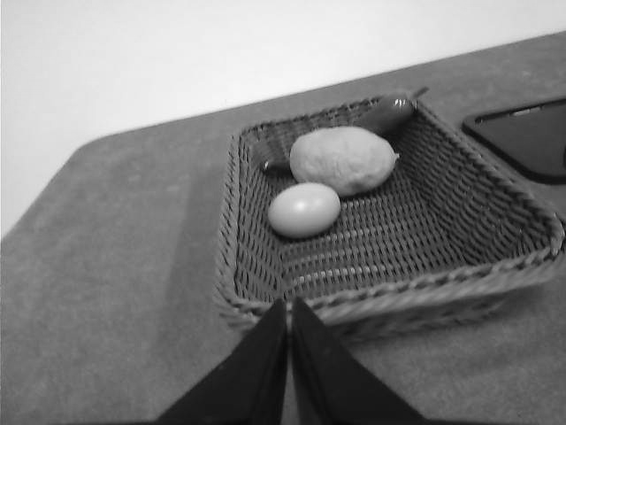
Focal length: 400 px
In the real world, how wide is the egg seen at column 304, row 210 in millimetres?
59 millimeters.
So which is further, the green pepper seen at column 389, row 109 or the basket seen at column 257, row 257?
The green pepper.
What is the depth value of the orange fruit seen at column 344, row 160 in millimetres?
335 millimeters.
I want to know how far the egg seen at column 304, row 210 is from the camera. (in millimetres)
308 millimeters.
